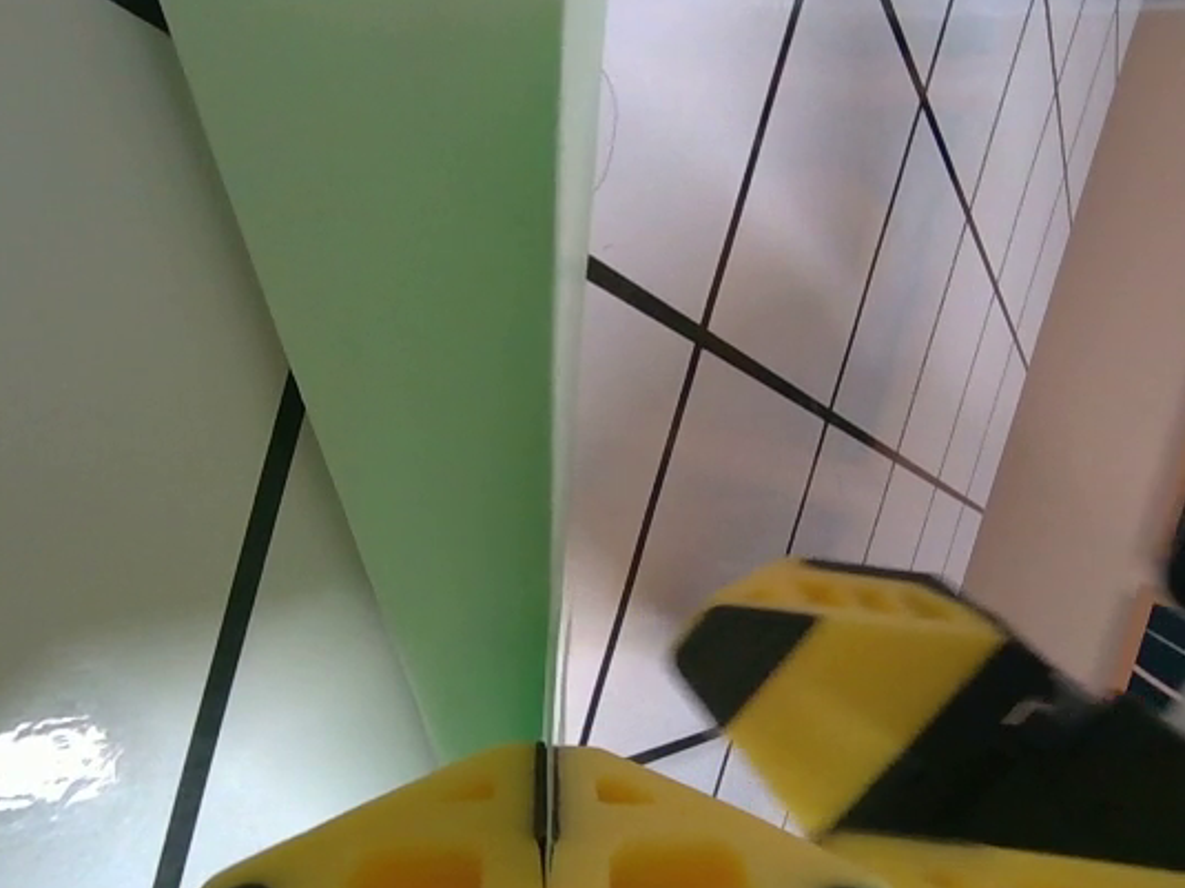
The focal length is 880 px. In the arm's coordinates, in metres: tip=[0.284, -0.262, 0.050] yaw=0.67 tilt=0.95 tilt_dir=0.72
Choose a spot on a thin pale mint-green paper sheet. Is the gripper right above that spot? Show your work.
Thin pale mint-green paper sheet: pixel (377, 76)
Going straight down, the gripper lands at: (298, 658)
Gap right in the image ~ 0.013 m
Gap up in the image ~ 0.070 m
Image right, in the arm's axes = (cos(yaw), sin(yaw)) = (cos(0.67), sin(0.67)) = (0.784, 0.621)
Image up, in the arm's axes = (-sin(yaw), cos(yaw)) = (-0.621, 0.784)
Move = gap right * image right + gap up * image up = 0.013 * (0.784, 0.621) + 0.070 * (-0.621, 0.784) = (-0.033, 0.063) m
Target = tip + move = (0.284, -0.262) + (-0.033, 0.063) = (0.251, -0.199) m
Length of the move = sqrt((-0.033)**2 + 0.063**2) = 0.071 m
Lined up (within 0.02 m)? 0.071 >= 0.02, so no
